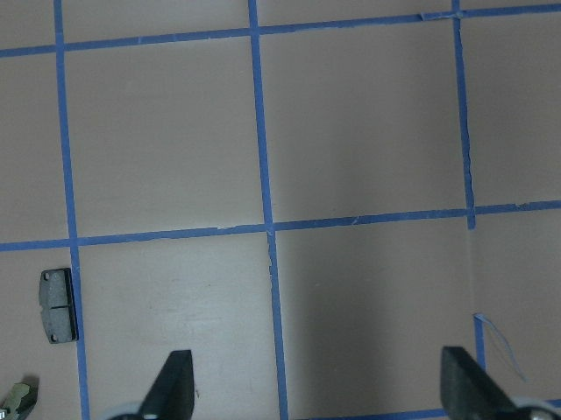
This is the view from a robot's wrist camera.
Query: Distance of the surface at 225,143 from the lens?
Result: 0.492 metres
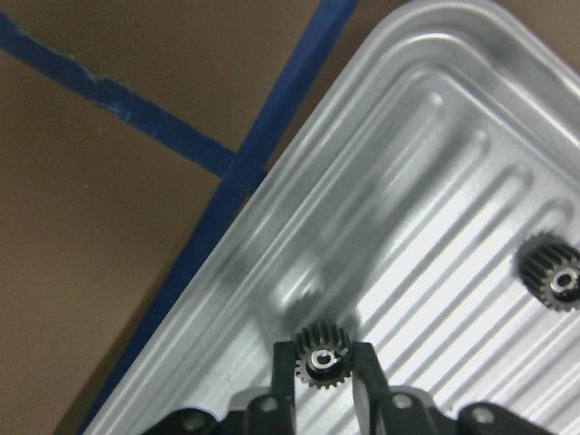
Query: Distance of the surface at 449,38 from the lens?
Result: 0.127 metres
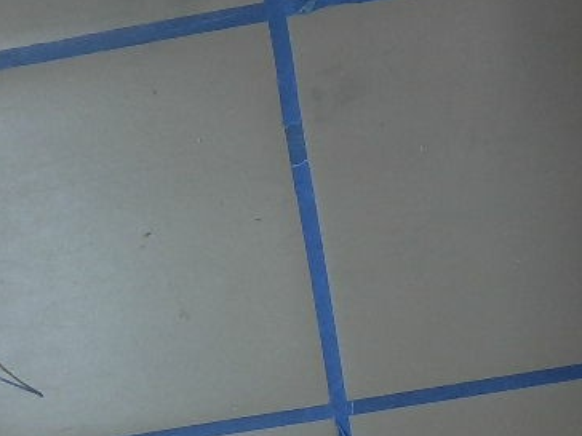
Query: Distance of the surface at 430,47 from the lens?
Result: 0.409 metres
